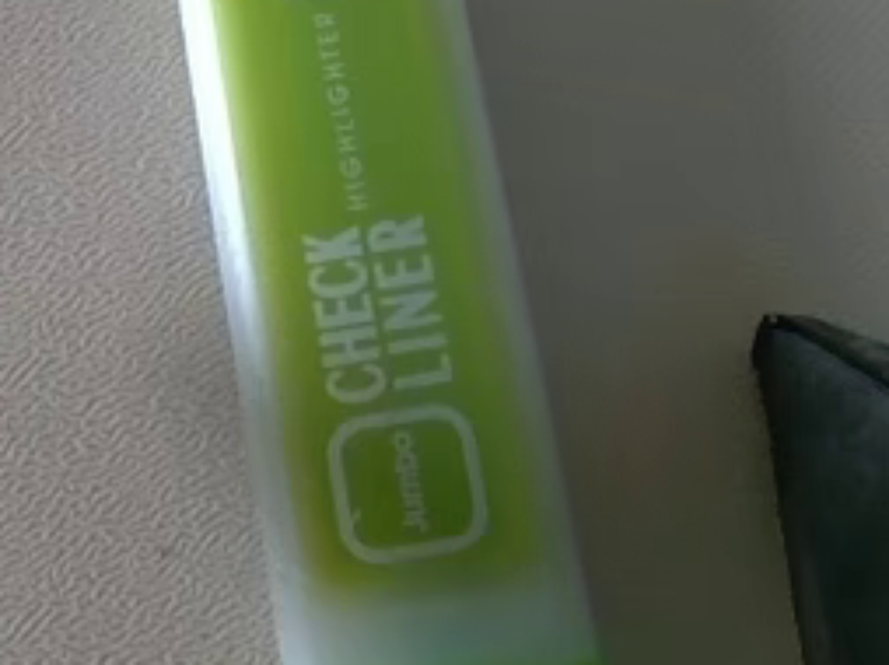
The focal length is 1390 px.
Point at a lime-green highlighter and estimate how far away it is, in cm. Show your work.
Location: (372, 376)
Opposite edges: (240, 385), (528, 328)
Apparent size = √((528 - 240)² + (385 - 328)²) = 294 px
Physical size ≈ 2.3 cm
Distance = focal length · physical size / apparent size = 1390 · 2.3 / 294 = 10.9 cm
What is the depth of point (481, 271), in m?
0.110
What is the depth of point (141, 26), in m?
0.133
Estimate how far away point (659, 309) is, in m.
0.123
